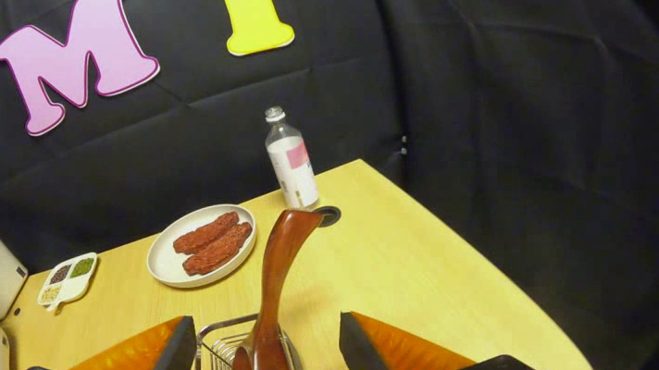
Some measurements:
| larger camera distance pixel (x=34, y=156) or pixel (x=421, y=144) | pixel (x=421, y=144) |
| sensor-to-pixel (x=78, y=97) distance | 44.8 centimeters |
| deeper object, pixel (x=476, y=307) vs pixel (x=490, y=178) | pixel (x=490, y=178) |
